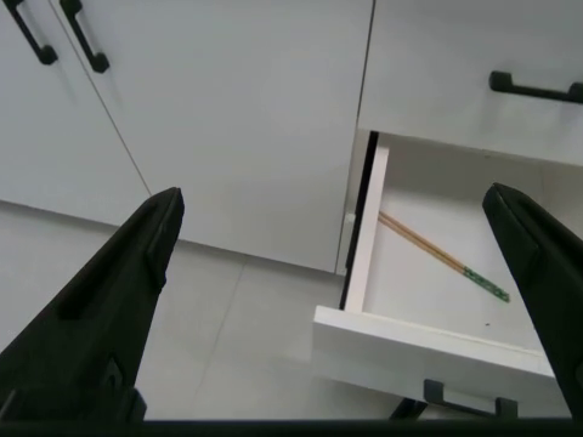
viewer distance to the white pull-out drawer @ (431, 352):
36.7cm
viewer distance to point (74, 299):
8.6cm
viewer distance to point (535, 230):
10.3cm
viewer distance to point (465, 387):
41.7cm
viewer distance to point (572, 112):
42.4cm
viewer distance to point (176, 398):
86.3cm
